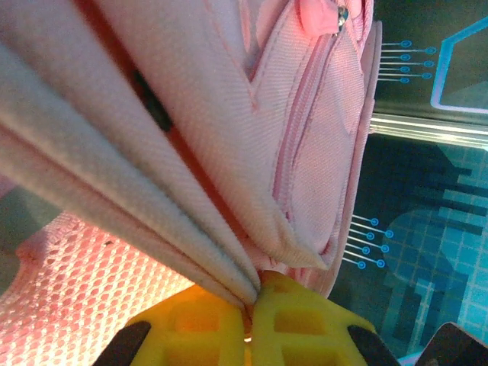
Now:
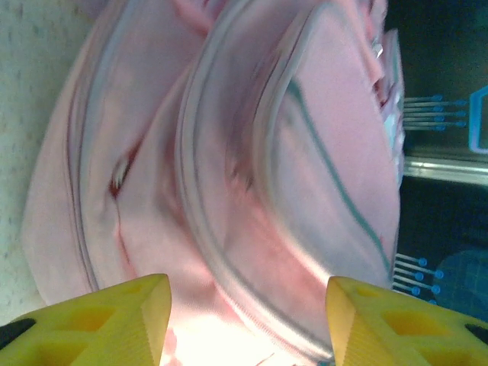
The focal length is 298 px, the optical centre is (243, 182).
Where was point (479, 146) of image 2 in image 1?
[440, 101]
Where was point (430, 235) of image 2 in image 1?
[383, 195]
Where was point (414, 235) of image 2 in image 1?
[368, 195]
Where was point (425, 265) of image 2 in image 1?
[376, 225]
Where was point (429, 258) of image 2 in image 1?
[381, 218]
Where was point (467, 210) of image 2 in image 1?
[421, 168]
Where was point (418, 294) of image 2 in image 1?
[367, 254]
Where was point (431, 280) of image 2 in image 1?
[382, 239]
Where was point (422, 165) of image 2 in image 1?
[381, 121]
